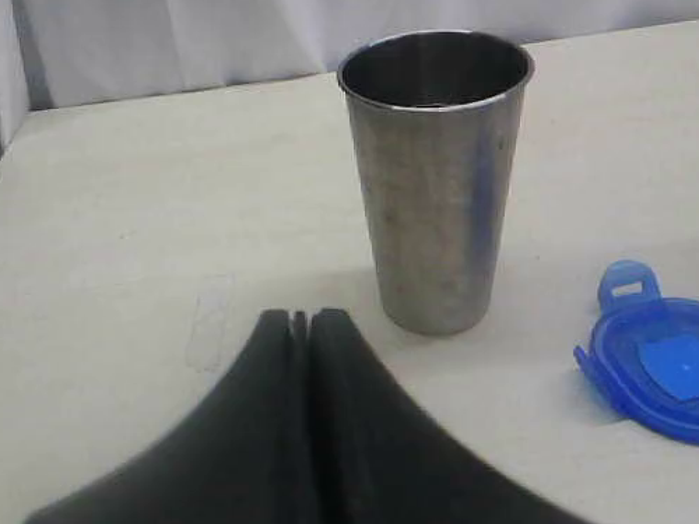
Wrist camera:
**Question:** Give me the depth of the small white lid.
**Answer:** No small white lid visible.

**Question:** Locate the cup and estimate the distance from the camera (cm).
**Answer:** (x=435, y=176), 30.4 centimeters

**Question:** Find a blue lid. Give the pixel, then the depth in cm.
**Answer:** (x=680, y=369), 34.7 centimeters

